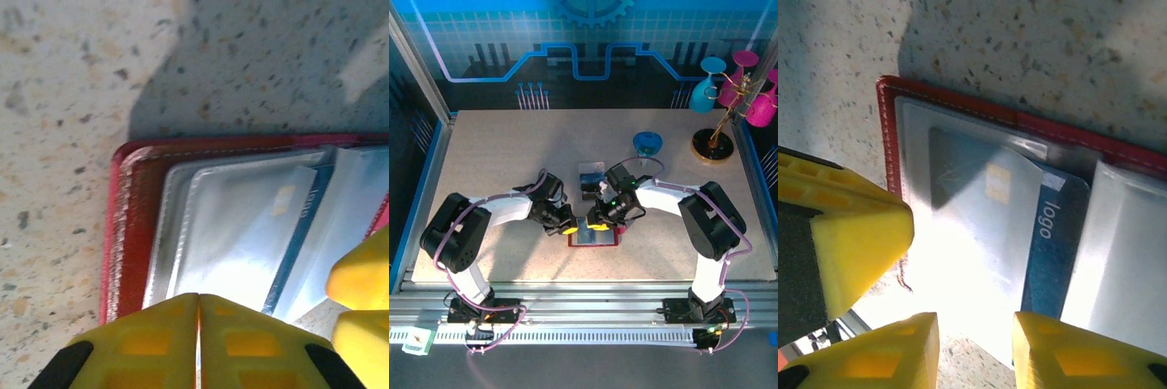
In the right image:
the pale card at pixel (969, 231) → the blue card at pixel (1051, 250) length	3.2 centimeters.
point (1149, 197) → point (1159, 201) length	0.2 centimeters.
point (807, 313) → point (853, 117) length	8.9 centimeters.
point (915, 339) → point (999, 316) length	5.9 centimeters.
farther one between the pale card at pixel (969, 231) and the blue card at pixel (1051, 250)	The pale card.
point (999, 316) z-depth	12.5 centimeters.
